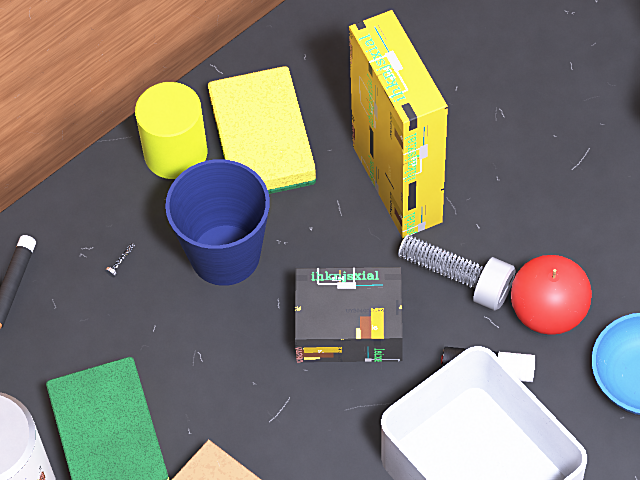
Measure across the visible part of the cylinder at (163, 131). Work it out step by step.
Actual size ≈ 5.1 cm
Endpoints: (140, 136), (203, 123)
Size in pixels = sqrt((203 - 140)^2 + (136 - 123)^2) = 64 px
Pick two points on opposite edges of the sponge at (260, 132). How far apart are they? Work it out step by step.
Actual size ≈ 6.8 cm
Endpoints: (221, 143), (302, 122)
Size in pixels = sqrt((302 - 221)^2 + (143 - 122)^2) = 84 px
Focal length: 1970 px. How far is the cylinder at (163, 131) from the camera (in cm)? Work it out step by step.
Depth = focal length * actual size / size in pixels = 1970 * 5.1 / 64 = 157.0 cm
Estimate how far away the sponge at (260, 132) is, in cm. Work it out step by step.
Depth = focal length * actual size / size in pixels = 1970 * 6.8 / 84 = 159.5 cm
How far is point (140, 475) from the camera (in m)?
1.453
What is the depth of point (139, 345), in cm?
154.2
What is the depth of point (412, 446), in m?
1.489
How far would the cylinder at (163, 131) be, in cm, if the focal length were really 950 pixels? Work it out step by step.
Depth = focal length * actual size / size in pixels = 950 * 5.1 / 64 = 75.7 cm
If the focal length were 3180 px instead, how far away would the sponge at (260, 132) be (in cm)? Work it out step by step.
Depth = focal length * actual size / size in pixels = 3180 * 6.8 / 84 = 257.4 cm
